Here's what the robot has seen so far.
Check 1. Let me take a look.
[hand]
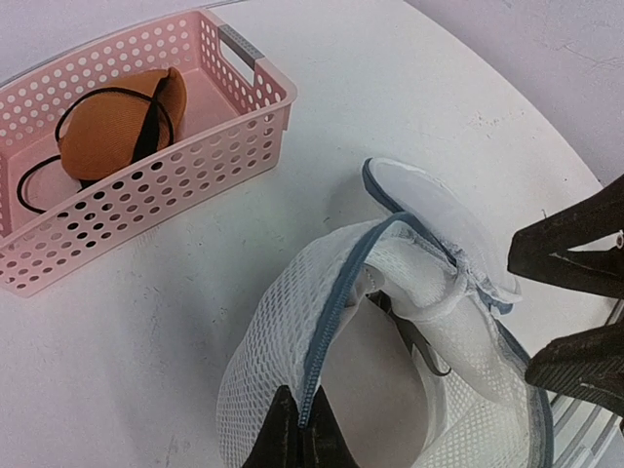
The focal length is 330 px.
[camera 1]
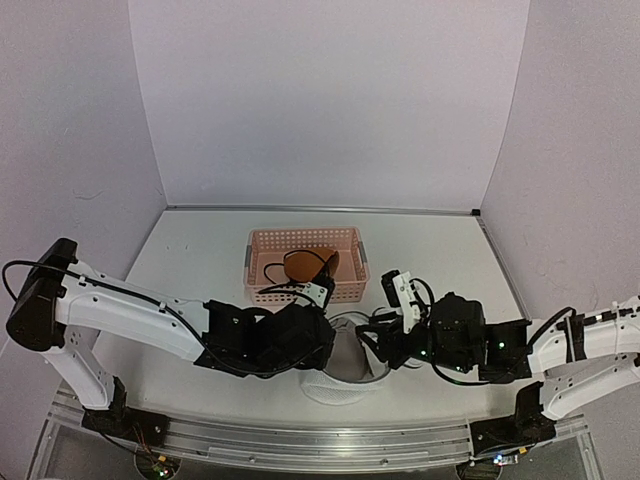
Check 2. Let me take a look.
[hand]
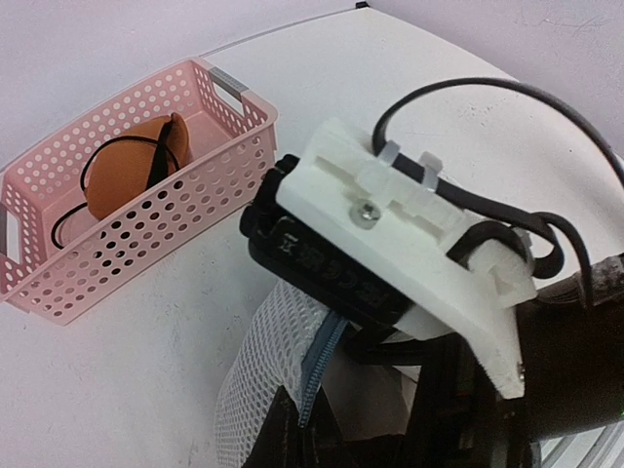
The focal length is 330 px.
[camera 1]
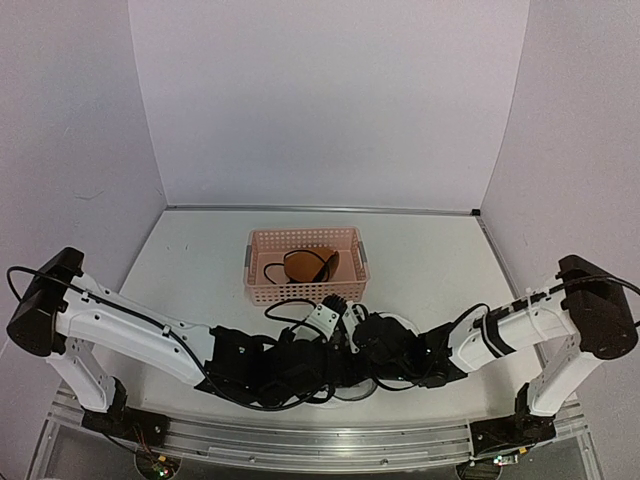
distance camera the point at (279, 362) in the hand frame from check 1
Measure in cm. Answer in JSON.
{"answer_cm": 9.2}
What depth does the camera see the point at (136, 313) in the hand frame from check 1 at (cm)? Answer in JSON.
{"answer_cm": 22.6}
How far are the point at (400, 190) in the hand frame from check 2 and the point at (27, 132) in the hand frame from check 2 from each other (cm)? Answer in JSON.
{"answer_cm": 70.5}
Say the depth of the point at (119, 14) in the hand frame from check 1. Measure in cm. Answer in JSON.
{"answer_cm": 43.0}
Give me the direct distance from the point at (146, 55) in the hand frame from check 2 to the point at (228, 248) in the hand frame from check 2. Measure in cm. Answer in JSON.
{"answer_cm": 47.7}
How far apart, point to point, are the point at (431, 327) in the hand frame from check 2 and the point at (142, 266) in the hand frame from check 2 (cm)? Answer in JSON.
{"answer_cm": 27.0}
